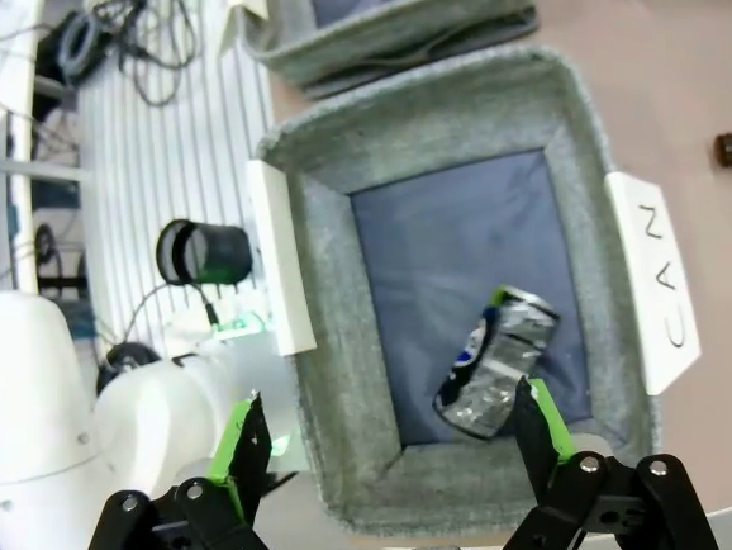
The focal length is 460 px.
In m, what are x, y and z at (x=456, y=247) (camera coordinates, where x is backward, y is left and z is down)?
(-0.354, -0.070, -0.021)

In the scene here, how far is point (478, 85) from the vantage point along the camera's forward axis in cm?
29.3

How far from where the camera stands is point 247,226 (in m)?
0.601

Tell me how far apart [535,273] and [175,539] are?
30.4cm

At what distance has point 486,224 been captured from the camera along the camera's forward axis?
13.59 inches

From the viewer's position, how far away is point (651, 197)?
263 millimetres

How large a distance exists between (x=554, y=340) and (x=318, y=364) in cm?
17.6

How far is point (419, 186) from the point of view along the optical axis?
0.362 m

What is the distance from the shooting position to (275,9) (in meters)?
0.384

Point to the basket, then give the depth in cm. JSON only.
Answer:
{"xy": [310, 298], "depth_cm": 34.1}

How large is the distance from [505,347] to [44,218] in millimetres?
780

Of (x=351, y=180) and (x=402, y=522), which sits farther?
(x=351, y=180)

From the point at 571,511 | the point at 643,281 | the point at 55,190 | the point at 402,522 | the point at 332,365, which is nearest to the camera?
the point at 571,511

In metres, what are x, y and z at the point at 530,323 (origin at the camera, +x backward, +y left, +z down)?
(-0.295, -0.110, 0.032)

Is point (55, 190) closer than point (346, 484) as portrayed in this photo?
No

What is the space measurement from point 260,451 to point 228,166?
0.540 meters

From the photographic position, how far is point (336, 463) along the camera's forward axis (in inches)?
12.27

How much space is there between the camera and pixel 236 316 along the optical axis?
0.570 meters
